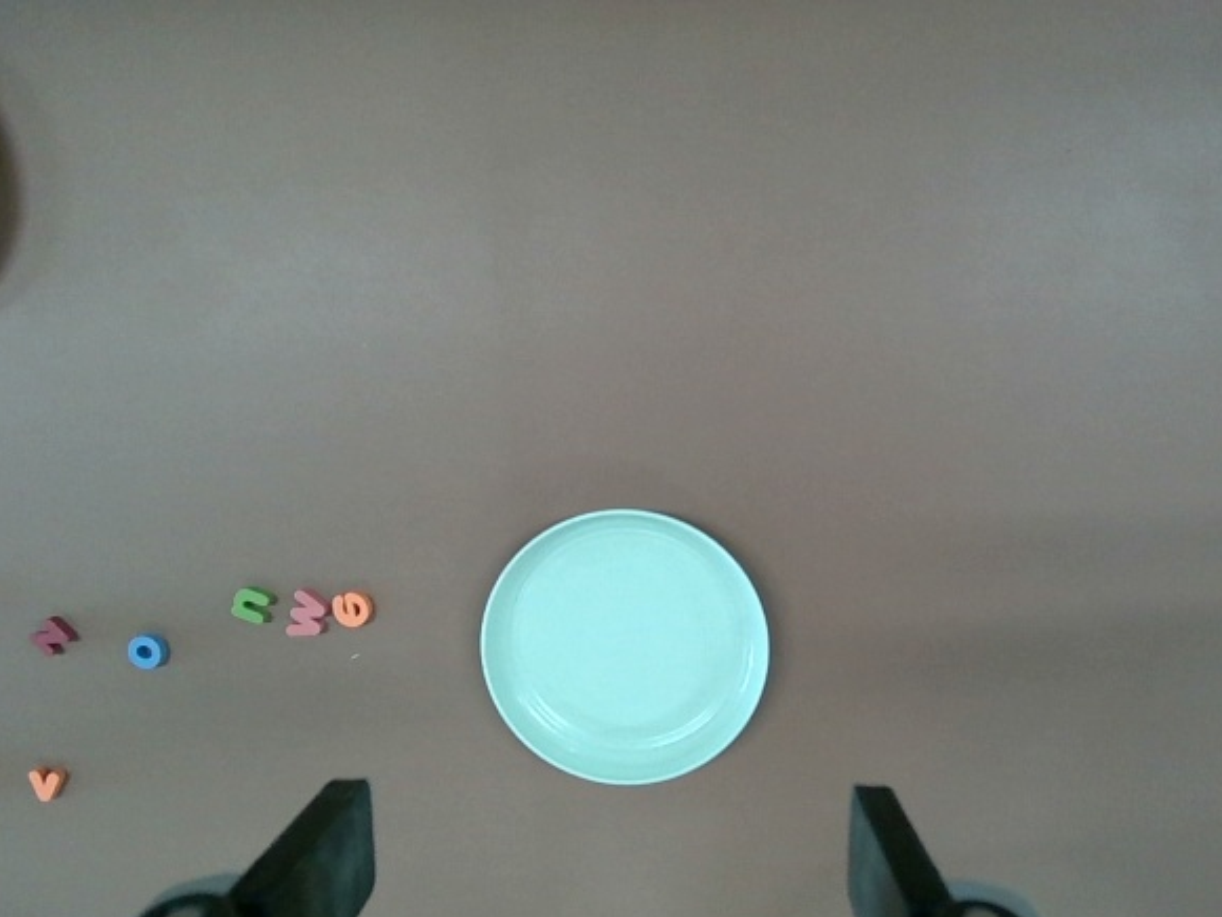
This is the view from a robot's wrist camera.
Edge to edge, the blue plate spans 19.8cm.
